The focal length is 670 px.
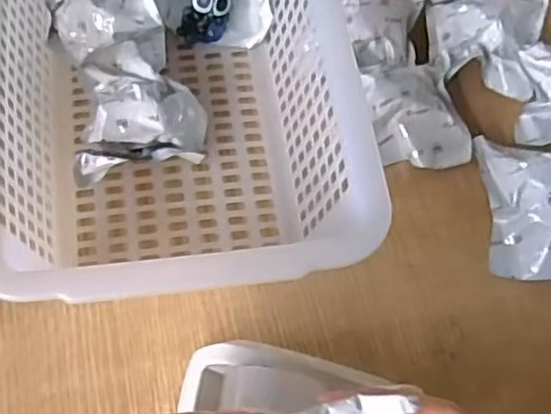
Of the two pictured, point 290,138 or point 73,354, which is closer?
point 73,354

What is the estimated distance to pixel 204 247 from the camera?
38.5cm

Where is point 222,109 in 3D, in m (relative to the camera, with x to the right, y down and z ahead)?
(-0.034, -0.062, 0.427)

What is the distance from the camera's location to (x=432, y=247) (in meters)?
0.402

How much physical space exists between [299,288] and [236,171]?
0.267ft

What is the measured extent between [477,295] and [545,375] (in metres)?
0.054

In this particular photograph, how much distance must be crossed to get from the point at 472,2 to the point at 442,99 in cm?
8.2

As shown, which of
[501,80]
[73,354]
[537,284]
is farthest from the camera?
[501,80]

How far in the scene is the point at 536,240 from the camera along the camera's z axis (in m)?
0.396

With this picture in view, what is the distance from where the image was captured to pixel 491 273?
395mm

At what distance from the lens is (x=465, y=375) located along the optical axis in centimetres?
37.3

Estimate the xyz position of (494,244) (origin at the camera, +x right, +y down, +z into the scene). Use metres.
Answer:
(0.128, 0.022, 0.408)

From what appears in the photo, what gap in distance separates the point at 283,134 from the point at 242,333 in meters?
0.124

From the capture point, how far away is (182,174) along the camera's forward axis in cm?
40.2

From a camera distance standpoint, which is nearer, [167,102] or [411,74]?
[167,102]

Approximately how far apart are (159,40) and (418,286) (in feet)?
0.727

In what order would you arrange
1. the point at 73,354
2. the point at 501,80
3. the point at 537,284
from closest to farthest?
1. the point at 73,354
2. the point at 537,284
3. the point at 501,80

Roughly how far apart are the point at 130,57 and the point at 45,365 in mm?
180

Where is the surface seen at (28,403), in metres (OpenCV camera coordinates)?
(-0.130, 0.103, 0.340)

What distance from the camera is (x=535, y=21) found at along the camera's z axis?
468 mm

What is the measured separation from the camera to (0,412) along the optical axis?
1.103ft

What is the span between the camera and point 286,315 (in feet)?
1.230

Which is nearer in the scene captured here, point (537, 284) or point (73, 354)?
point (73, 354)
